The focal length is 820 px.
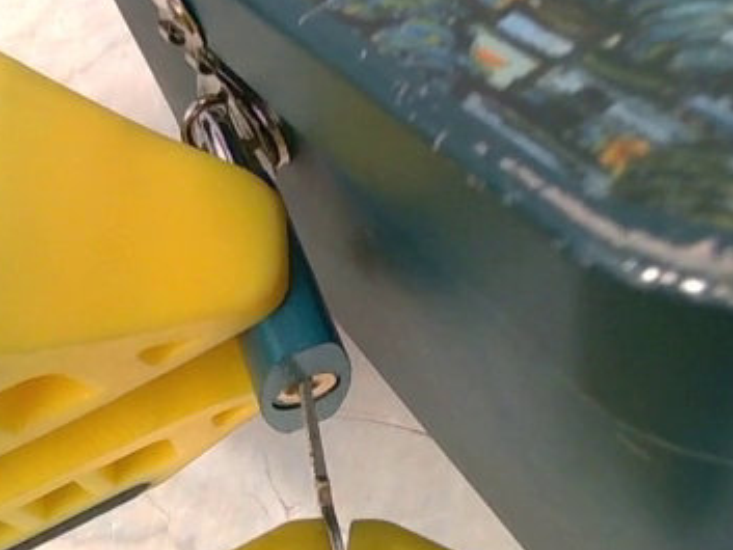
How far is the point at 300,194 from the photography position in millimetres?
126

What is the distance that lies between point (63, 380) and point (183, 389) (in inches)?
0.84

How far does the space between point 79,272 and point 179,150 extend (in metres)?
0.019

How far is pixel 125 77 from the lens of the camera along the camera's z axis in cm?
32.2

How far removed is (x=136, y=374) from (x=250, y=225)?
0.066 ft

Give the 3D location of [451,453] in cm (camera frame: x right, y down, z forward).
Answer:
(1.6, 3.5, 16.1)

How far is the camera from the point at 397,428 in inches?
7.19

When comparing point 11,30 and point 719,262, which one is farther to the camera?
point 11,30

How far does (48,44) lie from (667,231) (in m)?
0.380

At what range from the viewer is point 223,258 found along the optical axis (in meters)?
0.085

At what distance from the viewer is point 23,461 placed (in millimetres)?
97

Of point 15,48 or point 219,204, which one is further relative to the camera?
point 15,48

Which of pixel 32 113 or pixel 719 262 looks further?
pixel 32 113

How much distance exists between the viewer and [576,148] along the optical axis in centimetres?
6.3

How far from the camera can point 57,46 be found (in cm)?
37.2

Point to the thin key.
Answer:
(322,480)

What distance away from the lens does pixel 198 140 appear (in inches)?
4.59

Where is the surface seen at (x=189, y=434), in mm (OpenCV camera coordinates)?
(-24, 21, 109)
